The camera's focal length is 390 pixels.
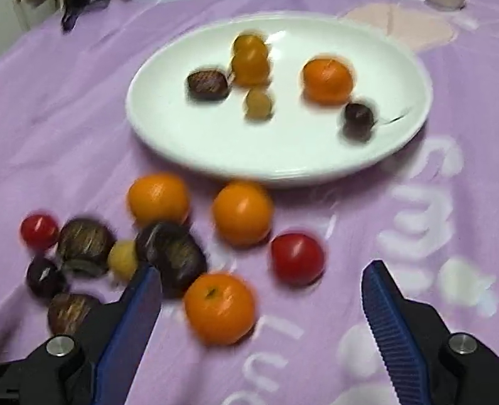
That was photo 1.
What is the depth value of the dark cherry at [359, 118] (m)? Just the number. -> 0.263
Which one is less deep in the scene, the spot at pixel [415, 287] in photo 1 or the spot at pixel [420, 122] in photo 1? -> spot at pixel [415, 287] in photo 1
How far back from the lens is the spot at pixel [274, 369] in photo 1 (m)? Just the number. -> 0.183
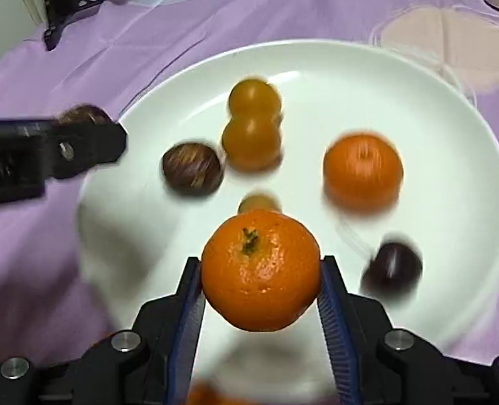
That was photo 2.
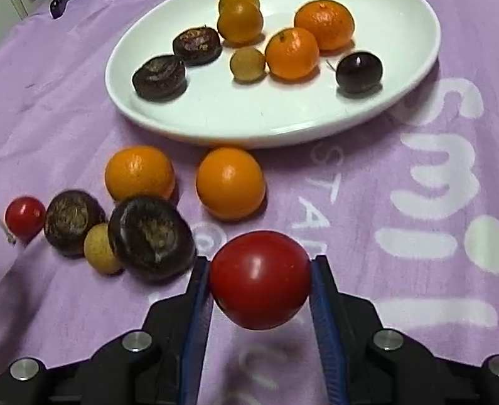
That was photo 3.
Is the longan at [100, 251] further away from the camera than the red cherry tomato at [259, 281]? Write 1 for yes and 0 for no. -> 1
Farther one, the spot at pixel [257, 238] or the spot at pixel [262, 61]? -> spot at pixel [262, 61]
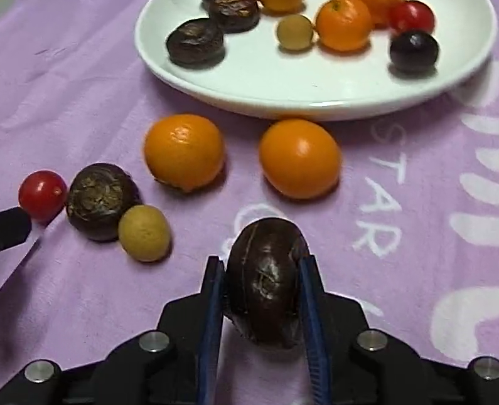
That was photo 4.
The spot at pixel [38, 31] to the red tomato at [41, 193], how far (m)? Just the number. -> 0.298
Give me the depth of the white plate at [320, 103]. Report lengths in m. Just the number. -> 0.167
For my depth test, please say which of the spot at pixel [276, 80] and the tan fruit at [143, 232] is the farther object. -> spot at pixel [276, 80]
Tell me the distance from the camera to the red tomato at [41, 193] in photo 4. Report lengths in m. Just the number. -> 0.189
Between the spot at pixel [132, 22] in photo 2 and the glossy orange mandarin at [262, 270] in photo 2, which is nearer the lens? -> glossy orange mandarin at [262, 270] in photo 2
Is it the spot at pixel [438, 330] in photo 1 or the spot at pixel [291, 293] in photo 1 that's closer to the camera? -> spot at pixel [438, 330] in photo 1
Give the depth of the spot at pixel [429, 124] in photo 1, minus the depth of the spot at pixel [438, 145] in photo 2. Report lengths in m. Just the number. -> 0.067
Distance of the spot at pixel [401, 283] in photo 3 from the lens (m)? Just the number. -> 0.163
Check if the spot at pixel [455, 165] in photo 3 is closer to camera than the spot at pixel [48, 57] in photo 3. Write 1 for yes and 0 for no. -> 1
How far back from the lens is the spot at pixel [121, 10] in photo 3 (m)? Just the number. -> 0.443
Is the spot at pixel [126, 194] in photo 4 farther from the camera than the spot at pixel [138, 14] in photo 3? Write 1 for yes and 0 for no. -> 0
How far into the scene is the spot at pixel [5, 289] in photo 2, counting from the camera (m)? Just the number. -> 0.227
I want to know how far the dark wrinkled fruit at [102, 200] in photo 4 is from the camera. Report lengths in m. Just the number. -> 0.180
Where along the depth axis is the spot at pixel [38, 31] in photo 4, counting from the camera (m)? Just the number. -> 0.371
